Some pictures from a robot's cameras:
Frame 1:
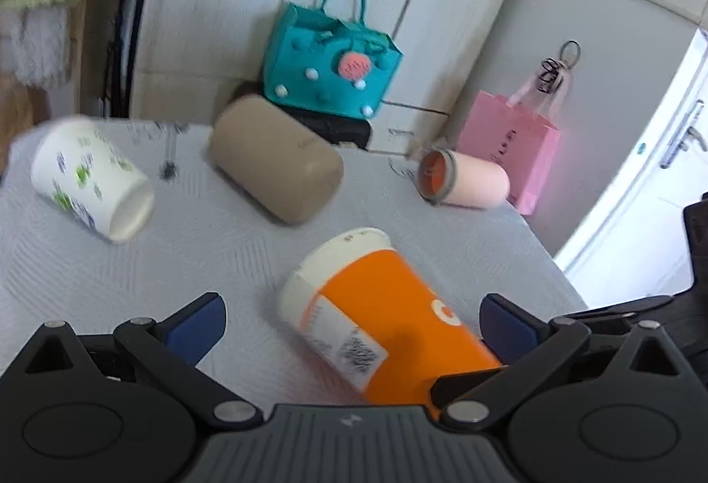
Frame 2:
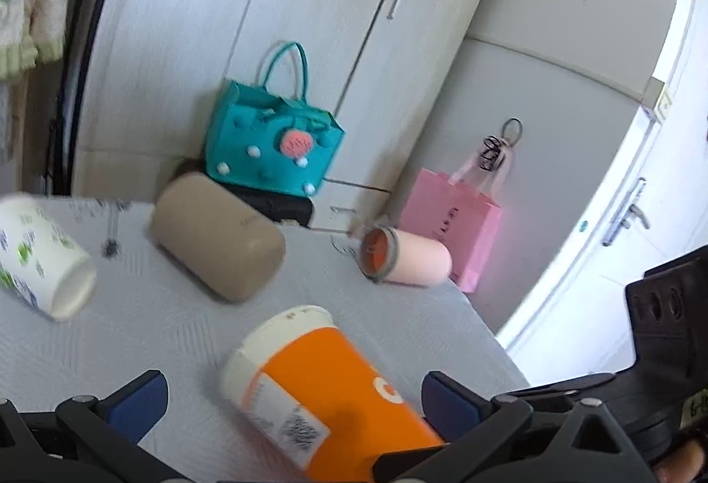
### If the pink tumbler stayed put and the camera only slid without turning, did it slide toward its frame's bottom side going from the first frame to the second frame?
no

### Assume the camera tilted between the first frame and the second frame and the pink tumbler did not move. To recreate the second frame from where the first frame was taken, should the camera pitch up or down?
up

